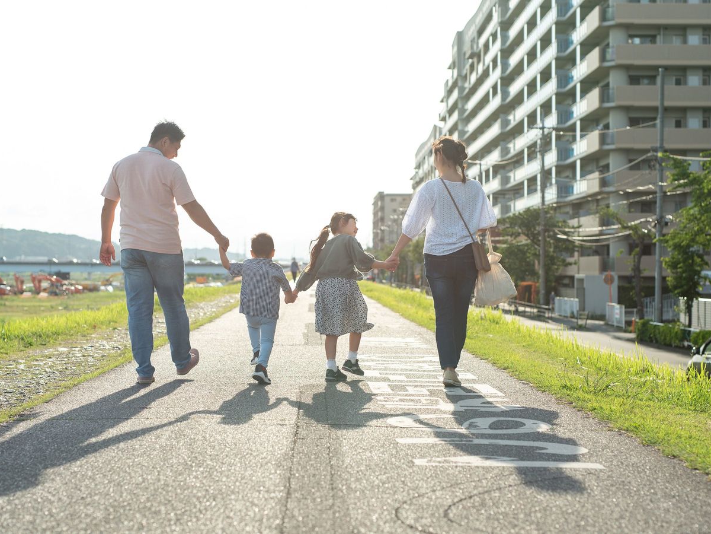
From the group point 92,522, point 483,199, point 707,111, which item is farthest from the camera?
point 707,111

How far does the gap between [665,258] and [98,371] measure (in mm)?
32903

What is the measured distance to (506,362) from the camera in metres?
8.11

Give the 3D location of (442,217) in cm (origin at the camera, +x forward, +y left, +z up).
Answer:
(636, -71, 41)

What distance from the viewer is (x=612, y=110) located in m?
52.8

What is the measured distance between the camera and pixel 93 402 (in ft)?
16.9

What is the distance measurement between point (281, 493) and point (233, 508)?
0.25 metres

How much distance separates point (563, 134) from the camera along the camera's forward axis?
58027 mm

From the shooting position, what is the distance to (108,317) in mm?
15715

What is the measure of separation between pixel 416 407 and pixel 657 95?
51.3 meters

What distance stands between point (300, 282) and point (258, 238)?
1.95 ft

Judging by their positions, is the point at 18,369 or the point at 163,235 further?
the point at 18,369

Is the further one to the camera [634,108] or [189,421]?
[634,108]

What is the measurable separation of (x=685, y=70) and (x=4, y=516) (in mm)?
57198

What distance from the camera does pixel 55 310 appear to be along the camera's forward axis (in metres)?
48.4

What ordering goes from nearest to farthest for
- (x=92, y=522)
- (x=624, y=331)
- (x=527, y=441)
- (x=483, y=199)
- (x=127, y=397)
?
(x=92, y=522)
(x=527, y=441)
(x=127, y=397)
(x=483, y=199)
(x=624, y=331)

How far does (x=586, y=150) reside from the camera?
2139 inches

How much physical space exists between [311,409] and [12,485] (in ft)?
7.20

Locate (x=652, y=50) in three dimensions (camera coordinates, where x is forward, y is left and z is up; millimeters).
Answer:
(52173, -20042, 14633)

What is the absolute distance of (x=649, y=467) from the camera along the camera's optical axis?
358 cm

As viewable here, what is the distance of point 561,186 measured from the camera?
5928 centimetres

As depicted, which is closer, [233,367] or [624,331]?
[233,367]

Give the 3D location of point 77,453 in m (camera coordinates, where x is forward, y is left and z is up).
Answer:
(3.62, 1.30, -0.87)
